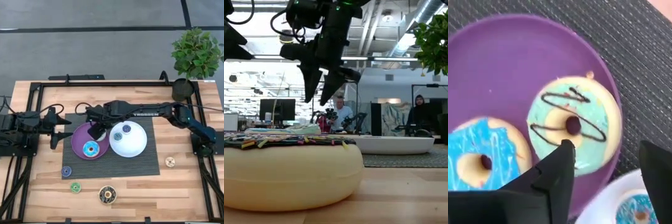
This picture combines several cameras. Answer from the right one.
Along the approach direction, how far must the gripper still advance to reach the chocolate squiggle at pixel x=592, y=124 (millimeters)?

47 mm

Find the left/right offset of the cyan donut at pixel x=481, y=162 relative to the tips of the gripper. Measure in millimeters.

Left 109 mm

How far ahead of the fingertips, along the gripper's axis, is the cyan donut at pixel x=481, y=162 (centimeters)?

6.3 cm

